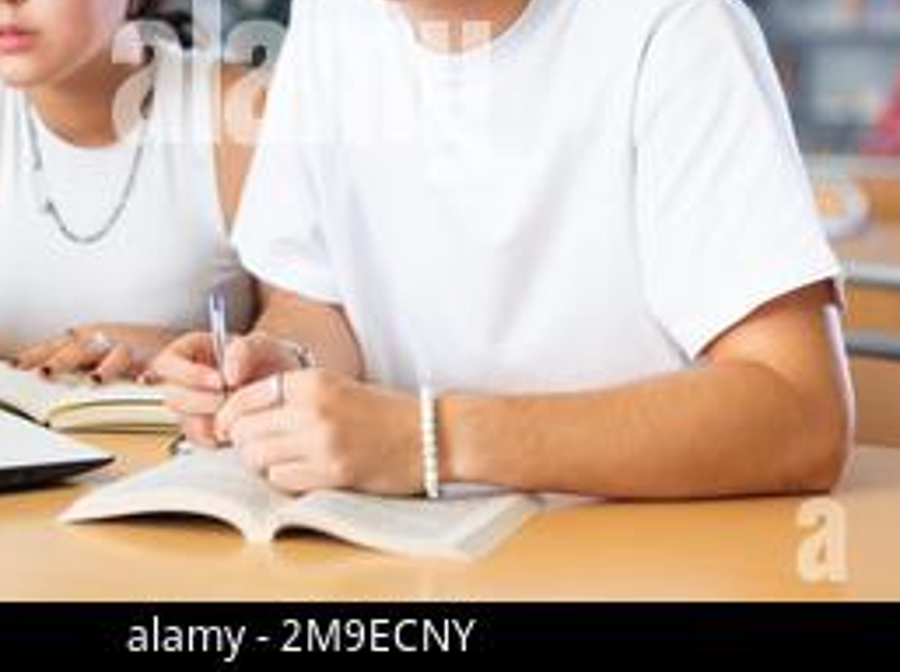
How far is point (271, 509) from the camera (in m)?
1.04
